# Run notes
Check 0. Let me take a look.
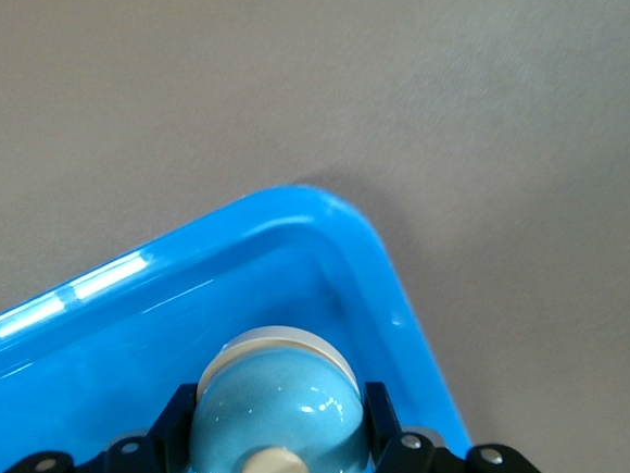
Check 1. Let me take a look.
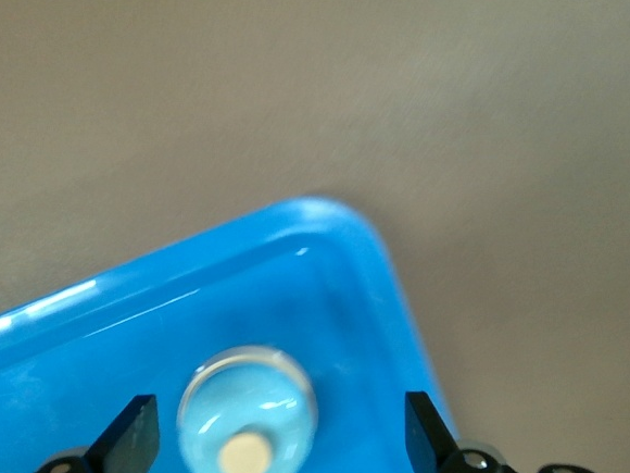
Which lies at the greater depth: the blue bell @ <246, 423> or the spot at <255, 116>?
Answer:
The spot at <255, 116>.
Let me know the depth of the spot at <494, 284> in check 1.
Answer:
About 22.4 cm.
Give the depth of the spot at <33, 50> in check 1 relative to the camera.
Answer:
About 19.2 cm.
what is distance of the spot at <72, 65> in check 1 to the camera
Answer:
About 19.4 cm.
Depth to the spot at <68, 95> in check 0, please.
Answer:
About 18.3 cm.
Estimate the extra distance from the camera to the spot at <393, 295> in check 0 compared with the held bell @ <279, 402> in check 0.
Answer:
About 3.8 cm.
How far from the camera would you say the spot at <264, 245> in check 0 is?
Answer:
About 17.1 cm.
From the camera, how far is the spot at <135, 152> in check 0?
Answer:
About 18.4 cm.
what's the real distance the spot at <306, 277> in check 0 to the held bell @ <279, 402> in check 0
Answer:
About 7.3 cm.
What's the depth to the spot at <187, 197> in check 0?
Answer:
About 18.6 cm.
